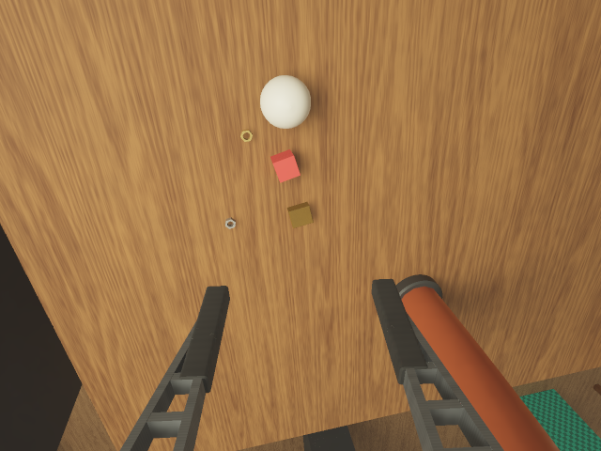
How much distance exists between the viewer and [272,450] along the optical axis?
7.383ft

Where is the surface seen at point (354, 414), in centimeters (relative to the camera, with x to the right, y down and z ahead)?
(11.1, 38.8, 75.2)

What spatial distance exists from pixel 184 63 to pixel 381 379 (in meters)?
0.639

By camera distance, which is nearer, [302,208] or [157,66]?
[157,66]

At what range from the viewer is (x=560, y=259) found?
0.658m

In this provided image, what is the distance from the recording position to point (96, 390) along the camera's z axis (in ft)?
1.924

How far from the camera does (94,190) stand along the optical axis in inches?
17.34

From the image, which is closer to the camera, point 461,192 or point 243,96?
point 243,96

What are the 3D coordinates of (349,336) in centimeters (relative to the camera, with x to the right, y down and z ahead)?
(8.7, 19.5, 64.3)

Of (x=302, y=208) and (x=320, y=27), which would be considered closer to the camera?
(x=320, y=27)

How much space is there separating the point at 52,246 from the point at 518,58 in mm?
639

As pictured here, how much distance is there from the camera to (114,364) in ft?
1.866

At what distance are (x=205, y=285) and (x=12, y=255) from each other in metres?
0.456

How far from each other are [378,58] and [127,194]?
34.5 centimetres

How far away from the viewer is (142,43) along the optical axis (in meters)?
0.381

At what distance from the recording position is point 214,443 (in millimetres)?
706

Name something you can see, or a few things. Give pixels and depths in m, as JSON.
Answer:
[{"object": "block", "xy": [300, 214], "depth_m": 0.494}, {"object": "nut", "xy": [246, 139], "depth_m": 0.443}, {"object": "ball", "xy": [285, 101], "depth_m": 0.382}, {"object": "cube", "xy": [285, 165], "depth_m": 0.445}]

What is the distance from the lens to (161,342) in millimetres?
567
